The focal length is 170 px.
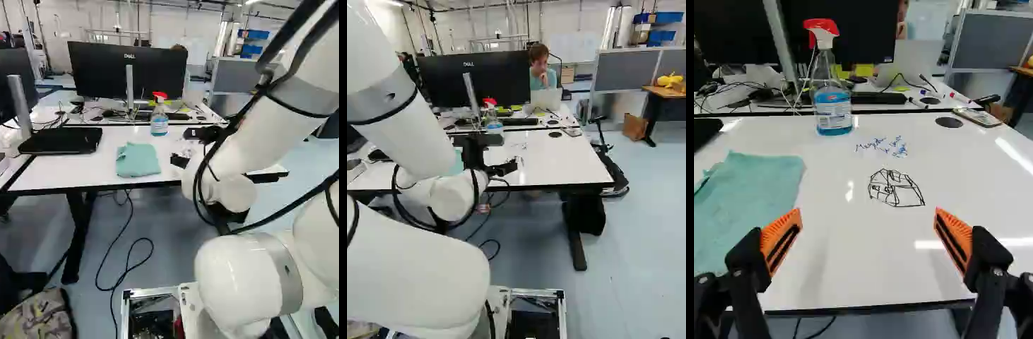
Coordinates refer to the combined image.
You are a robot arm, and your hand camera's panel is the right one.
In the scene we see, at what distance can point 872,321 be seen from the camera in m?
0.67

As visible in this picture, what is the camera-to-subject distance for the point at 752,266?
0.11m

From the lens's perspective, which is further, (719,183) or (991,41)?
(991,41)

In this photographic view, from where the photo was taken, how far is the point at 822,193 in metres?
0.33

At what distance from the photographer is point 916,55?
0.83 metres

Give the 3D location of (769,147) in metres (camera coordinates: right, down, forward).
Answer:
(-0.256, -0.061, 0.467)

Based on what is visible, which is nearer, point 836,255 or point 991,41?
point 836,255

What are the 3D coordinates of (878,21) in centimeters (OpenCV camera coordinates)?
(5.1, -52.2, 60.3)

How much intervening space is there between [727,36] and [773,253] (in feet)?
2.39

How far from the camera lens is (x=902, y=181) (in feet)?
1.17

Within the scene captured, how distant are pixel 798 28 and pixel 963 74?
6.534 ft

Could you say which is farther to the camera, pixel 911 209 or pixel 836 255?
pixel 911 209

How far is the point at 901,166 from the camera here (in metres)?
0.39

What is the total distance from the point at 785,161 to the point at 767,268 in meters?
0.30

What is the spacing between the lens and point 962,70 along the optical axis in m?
1.69

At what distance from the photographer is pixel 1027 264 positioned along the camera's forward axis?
0.706 feet

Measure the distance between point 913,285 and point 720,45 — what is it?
0.84 meters
